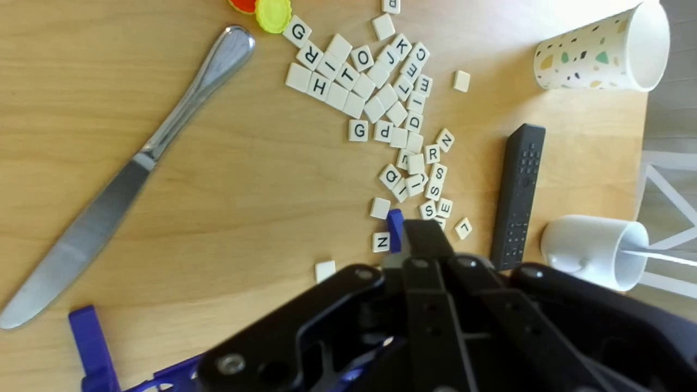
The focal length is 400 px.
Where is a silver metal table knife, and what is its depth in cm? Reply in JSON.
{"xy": [73, 252], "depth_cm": 26.0}
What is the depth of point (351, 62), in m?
0.357
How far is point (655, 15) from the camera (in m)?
0.403
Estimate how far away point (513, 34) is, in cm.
45.5
